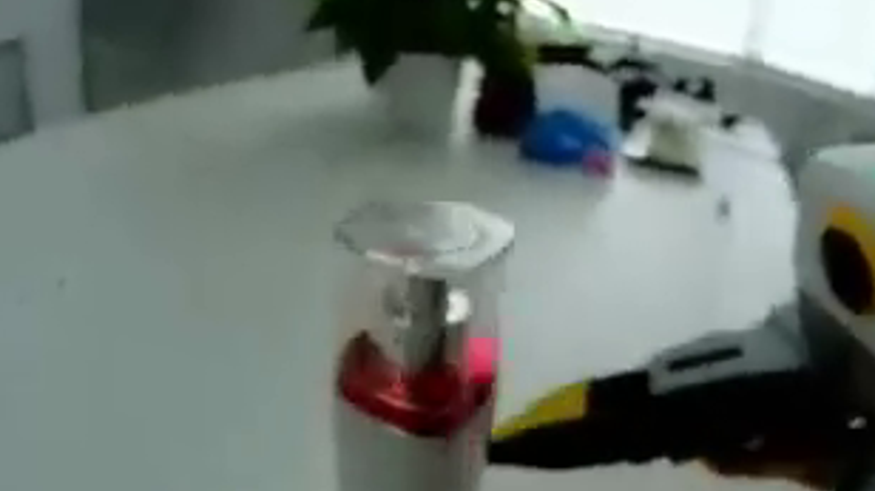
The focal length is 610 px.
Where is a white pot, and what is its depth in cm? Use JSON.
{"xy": [416, 92], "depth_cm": 82.3}
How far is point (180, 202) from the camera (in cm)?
59.5
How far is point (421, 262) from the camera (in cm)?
13.6
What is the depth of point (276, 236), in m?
0.535
